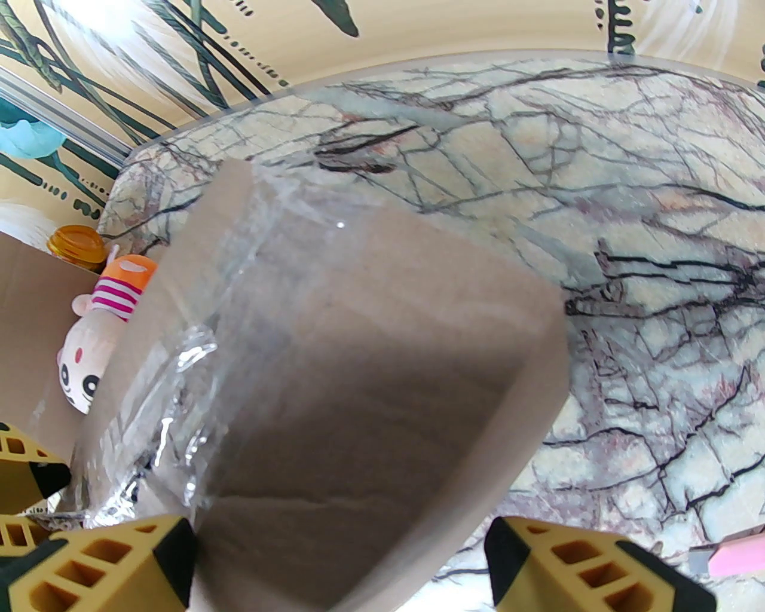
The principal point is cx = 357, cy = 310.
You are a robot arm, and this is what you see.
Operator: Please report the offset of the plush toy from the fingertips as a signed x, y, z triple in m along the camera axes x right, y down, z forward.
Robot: (-0.231, -0.048, 0.243)
